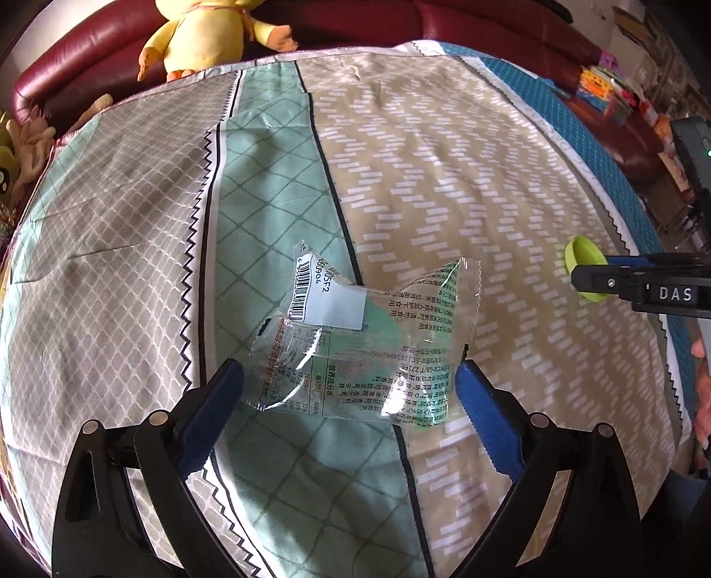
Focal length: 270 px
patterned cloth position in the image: (x=444, y=177)
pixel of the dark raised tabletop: Not in the image.
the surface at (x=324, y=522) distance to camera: 9 centimeters.
